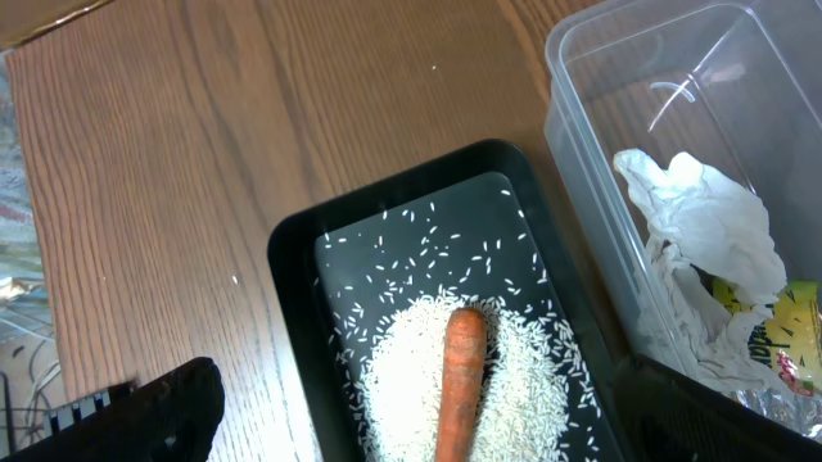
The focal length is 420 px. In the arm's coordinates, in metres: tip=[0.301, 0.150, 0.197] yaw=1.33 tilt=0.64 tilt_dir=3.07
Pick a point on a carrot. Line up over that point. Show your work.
Carrot: at (466, 339)
Spot straight below the gripper: (447, 330)
Gap right in the picture ≈ 0.012 m
Gap up in the picture ≈ -0.004 m
Picture right, in the arm's axes = (cos(yaw), sin(yaw)) = (cos(1.33), sin(1.33)) = (0.238, 0.971)
Picture up, in the arm's axes = (-sin(yaw), cos(yaw)) = (-0.971, 0.238)
Move = gap right * picture right + gap up * picture up = 0.012 * (0.238, 0.971) + (-0.004) * (-0.971, 0.238) = (0.007, 0.011) m
Target = tip + move = (0.301, 0.150) + (0.007, 0.011) = (0.308, 0.161) m
Length of the move = sqrt(0.007^2 + 0.011^2) = 0.013 m
Lined up already (within 0.02 m)? 0.013 < 0.02, so yes
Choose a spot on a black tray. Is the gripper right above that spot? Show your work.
Black tray: at (321, 265)
Spot straight below the gripper: (447, 330)
Gap right in the picture ≈ -0.097 m
Gap up in the picture ≈ 0.046 m
Picture right, in the arm's axes = (cos(yaw), sin(yaw)) = (cos(1.33), sin(1.33)) = (0.238, 0.971)
Picture up, in the arm's axes = (-sin(yaw), cos(yaw)) = (-0.971, 0.238)
Move = gap right * picture right + gap up * picture up = -0.097 * (0.238, 0.971) + 0.046 * (-0.971, 0.238) = (-0.068, -0.083) m
Target = tip + move = (0.301, 0.150) + (-0.068, -0.083) = (0.233, 0.067) m
Length of the move = sqrt((-0.068)^2 + (-0.083)^2) = 0.107 m
Lined up (within 0.02 m)? 0.107 >= 0.02, so no
